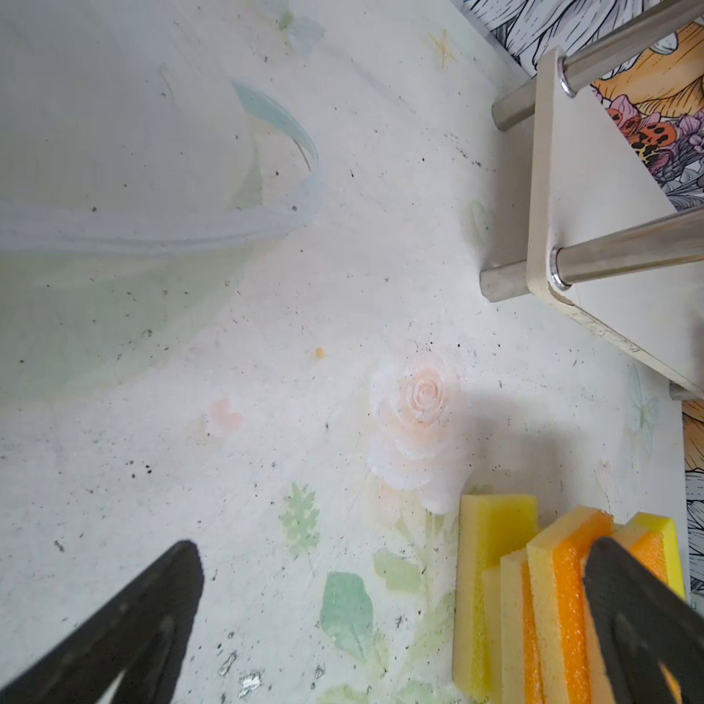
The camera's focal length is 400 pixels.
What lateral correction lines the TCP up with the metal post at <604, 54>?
right: 15.4 centimetres
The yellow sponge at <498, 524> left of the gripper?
no
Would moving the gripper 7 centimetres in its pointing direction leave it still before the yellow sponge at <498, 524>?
yes
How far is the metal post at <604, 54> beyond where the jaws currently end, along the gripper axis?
approx. 29.1 centimetres
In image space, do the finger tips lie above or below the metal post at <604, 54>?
below
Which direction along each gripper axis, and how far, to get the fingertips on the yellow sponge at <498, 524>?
right: 7.0 centimetres; down: 14.4 centimetres; forward: 13.0 centimetres
